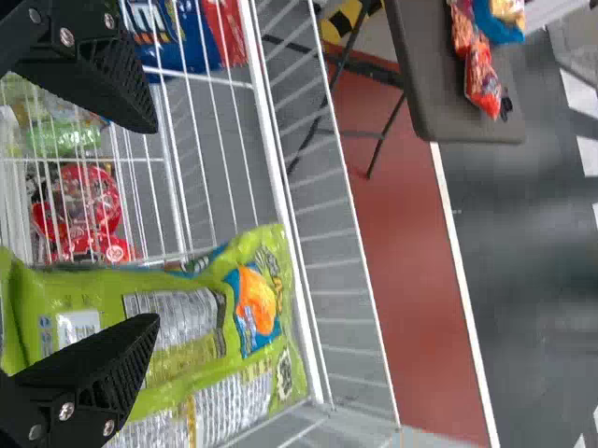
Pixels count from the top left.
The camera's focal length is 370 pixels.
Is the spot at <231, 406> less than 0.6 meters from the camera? Yep.
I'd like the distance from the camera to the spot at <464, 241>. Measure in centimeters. 251.3 centimeters.
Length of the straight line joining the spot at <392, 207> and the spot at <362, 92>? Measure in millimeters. 659 millimeters.
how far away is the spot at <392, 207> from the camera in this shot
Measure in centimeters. 206.4 centimeters.
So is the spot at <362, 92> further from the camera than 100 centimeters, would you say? Yep.
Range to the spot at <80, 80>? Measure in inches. 4.6 inches.
